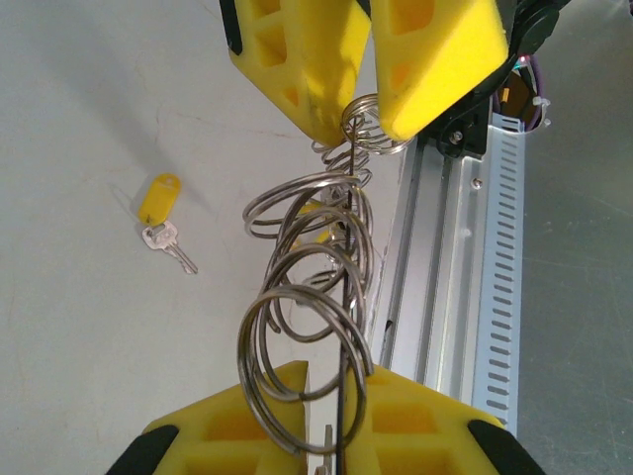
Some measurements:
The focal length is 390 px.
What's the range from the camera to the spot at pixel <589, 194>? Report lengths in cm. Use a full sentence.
The spot at pixel <589, 194> appears at a camera distance of 40.8 centimeters.
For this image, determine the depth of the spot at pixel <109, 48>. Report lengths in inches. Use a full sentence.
In this image, the depth of the spot at pixel <109, 48> is roughly 14.1 inches.
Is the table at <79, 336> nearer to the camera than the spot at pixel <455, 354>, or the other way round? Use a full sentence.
Of the spot at pixel <455, 354> and the table at <79, 336>, the one in front from the camera's view is the table at <79, 336>.
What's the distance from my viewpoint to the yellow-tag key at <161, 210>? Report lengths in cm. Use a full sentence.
From the viewpoint of this photo, the yellow-tag key at <161, 210> is 30.5 centimeters away.
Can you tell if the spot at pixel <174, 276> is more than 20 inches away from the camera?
no
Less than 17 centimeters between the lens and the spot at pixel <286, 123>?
no
